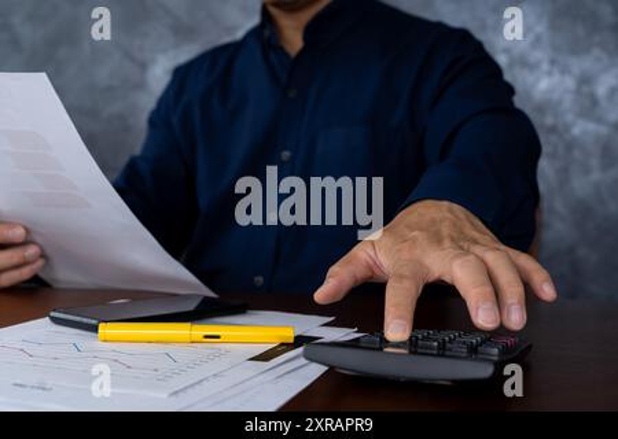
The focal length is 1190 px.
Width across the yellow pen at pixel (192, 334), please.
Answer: ~1.3 cm
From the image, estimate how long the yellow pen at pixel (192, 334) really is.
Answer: ~14.4 cm
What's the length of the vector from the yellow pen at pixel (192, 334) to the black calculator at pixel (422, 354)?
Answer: ~19.8 cm
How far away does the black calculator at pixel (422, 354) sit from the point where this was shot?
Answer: ~76.5 cm
